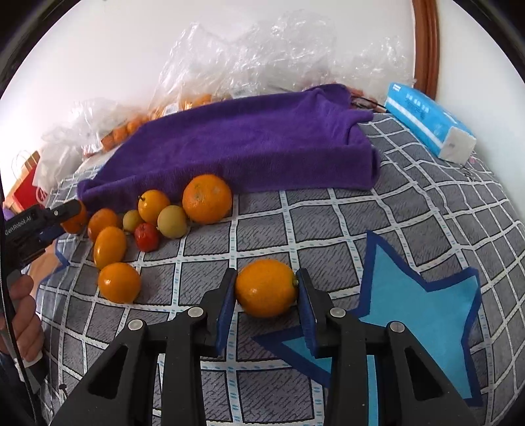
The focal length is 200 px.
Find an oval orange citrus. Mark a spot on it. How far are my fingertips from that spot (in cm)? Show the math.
Where the fingertips would meet: pixel (267, 279), depth ≈ 12.9 cm
Oval orange citrus: pixel (266, 287), depth ≈ 9.5 cm
Ahead = object depth - fingertip depth = 9.5 - 12.9 = -3.4 cm
Right of the fingertips ≈ -0.1 cm
Down from the fingertips ≈ -0.5 cm
Distance = sqrt(ahead^2 + right^2 + down^2) = sqrt((-3.4)^2 + (-0.1)^2 + (-0.5)^2) = 3.4 cm
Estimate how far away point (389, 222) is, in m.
0.14
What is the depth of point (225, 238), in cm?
15.1
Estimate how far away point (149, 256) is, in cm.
14.9
